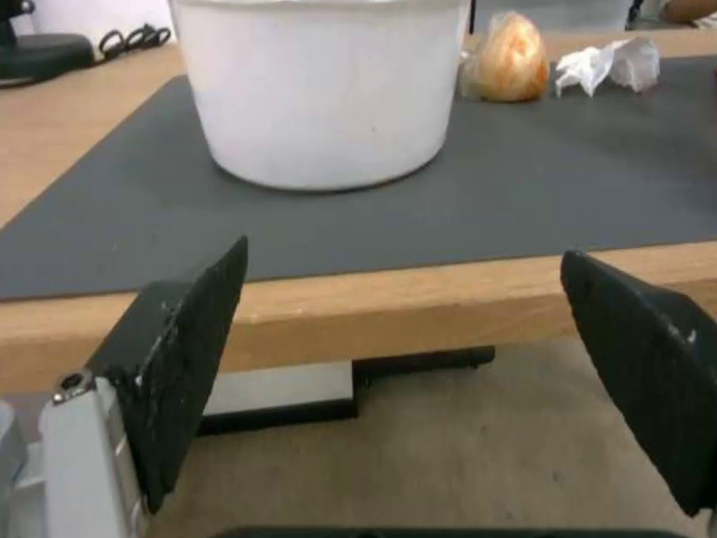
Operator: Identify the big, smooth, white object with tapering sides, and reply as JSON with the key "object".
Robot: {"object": "tub"}
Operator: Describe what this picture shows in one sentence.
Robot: Two dark gripper fingers point towards a wooden-edged table with a grey mat, on which sit a large white tub, a roundish orange-and-white item in clear plastic and a crumpled whitish piece of plastic or paper.
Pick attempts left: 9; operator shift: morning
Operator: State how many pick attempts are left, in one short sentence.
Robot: There are 9 pick attempts left.
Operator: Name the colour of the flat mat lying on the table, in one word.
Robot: Grey
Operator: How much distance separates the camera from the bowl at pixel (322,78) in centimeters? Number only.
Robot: 22.0
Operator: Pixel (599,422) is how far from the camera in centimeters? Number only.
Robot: 110.6
